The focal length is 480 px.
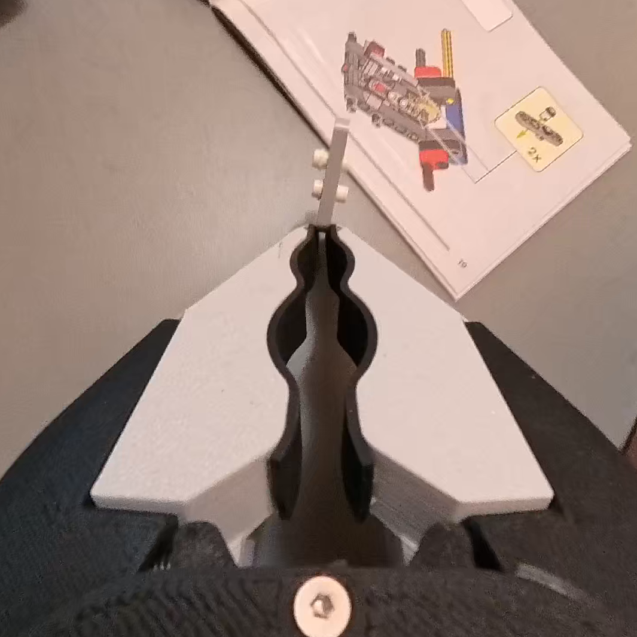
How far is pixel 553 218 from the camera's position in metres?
0.172

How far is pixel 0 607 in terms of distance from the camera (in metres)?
0.057

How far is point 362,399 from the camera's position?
0.262 feet

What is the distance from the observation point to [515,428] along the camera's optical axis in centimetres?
7.5

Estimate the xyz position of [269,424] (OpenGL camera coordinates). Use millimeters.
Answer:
(-8, -16, -76)

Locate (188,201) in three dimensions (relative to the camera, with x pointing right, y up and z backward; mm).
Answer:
(-41, 38, -150)

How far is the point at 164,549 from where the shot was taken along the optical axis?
0.205ft

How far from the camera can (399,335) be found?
0.301 ft

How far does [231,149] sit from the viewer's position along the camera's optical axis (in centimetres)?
15.5

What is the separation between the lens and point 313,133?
16.1 centimetres

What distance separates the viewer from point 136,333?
140mm
